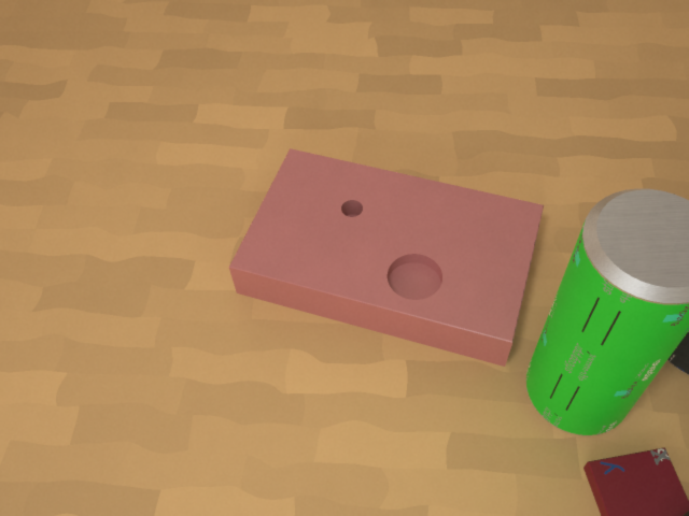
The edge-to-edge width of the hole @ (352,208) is 0.5 inches.
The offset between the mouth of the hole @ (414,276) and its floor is 0.3 inches.
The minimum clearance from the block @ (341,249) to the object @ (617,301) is 0.4 inches.
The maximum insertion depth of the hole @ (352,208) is 0.5 inches.
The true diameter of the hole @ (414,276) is 1.2 inches.
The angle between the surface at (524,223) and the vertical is 90°.
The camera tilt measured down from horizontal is 55°.
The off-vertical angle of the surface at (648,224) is 90°.
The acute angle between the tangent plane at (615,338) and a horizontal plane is 90°.
